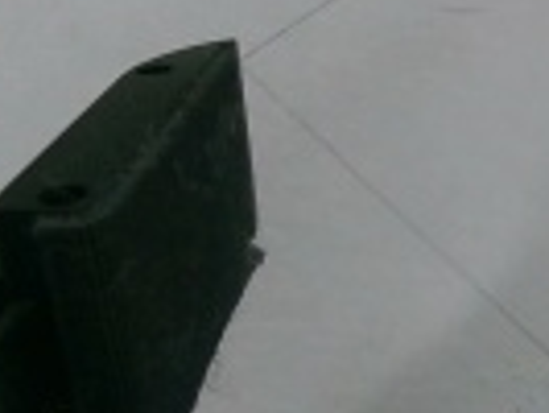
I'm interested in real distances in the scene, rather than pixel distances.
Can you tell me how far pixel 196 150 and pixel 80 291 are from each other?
2.2 cm

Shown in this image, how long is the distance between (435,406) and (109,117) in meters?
0.076

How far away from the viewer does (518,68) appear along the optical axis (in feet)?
0.570

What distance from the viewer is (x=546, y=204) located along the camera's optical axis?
6.19 inches

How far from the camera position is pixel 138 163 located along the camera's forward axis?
3.32 inches

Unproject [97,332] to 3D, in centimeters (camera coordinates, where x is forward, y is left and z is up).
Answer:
(8.0, 1.4, -1.0)

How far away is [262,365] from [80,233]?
0.079 meters

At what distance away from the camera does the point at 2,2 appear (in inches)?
7.91

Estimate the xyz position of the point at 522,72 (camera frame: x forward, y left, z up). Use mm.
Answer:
(173, -49, 27)

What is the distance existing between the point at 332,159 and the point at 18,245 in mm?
94

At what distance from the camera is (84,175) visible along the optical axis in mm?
83

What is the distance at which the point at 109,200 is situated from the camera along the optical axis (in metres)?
0.080

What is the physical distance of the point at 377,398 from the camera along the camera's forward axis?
0.145 metres

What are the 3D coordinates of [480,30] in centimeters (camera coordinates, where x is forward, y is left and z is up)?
(17.9, -4.2, 3.6)

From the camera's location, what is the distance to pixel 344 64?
0.180m

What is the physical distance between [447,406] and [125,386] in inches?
2.95

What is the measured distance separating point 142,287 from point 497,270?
0.085m

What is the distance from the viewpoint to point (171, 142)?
0.294 feet
